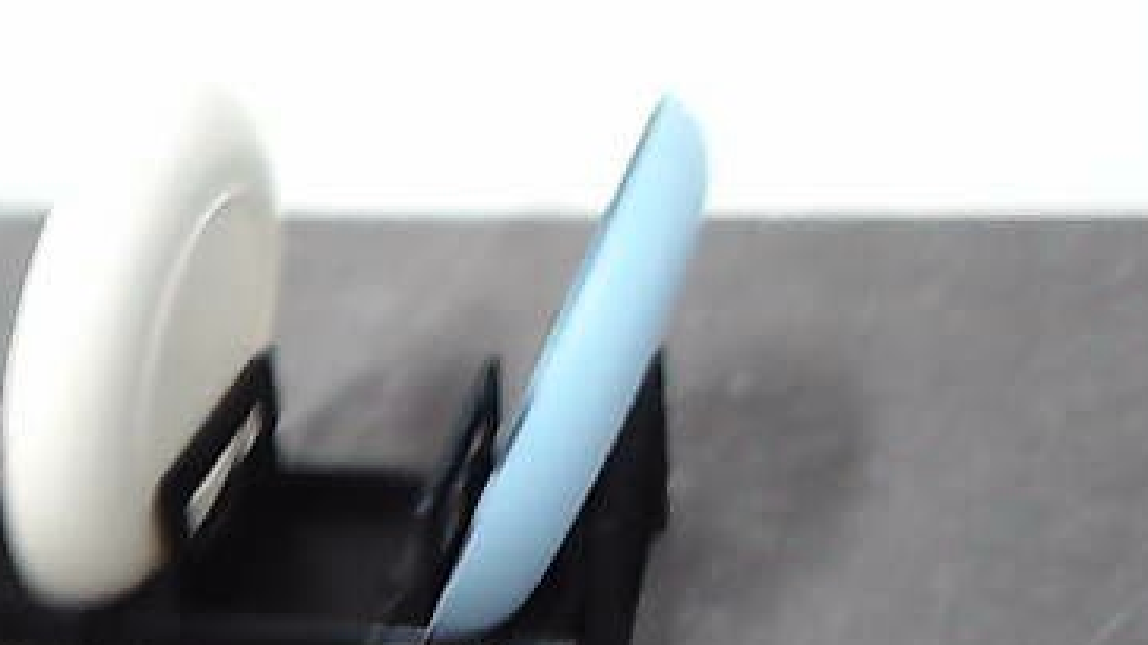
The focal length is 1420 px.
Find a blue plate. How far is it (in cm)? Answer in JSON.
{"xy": [605, 339], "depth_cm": 39.9}
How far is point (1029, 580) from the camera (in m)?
0.513
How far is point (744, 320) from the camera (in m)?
0.706
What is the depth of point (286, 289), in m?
0.795
